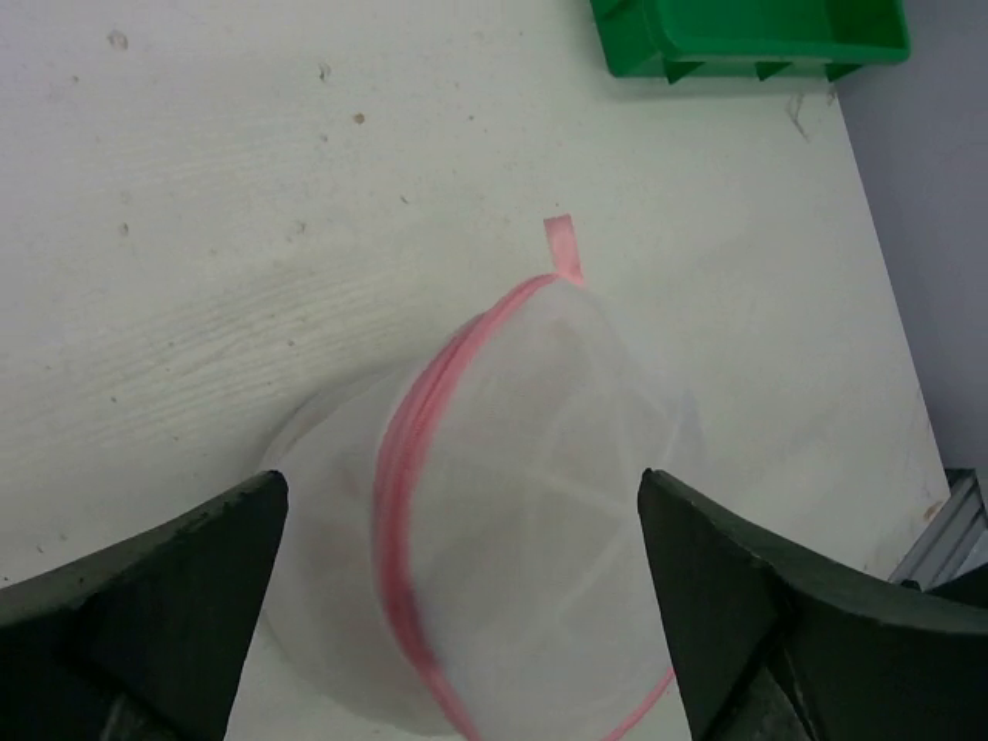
> Please say if the green tray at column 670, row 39 is on the left or right of the tool.
Right
